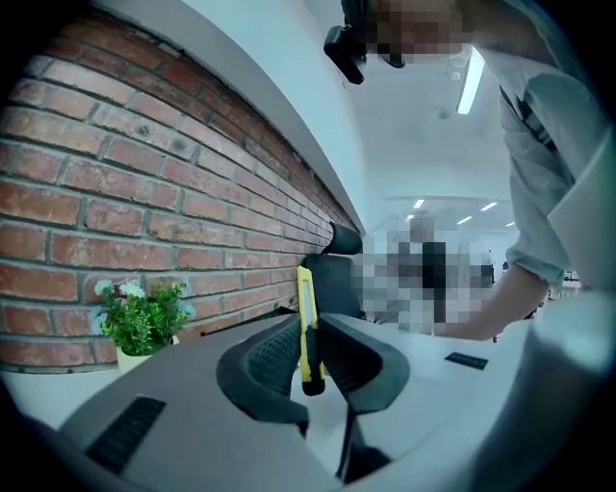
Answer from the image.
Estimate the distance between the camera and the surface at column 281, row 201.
56.1 cm
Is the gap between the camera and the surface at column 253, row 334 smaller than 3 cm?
nope
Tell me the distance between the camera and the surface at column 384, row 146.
240.8 cm
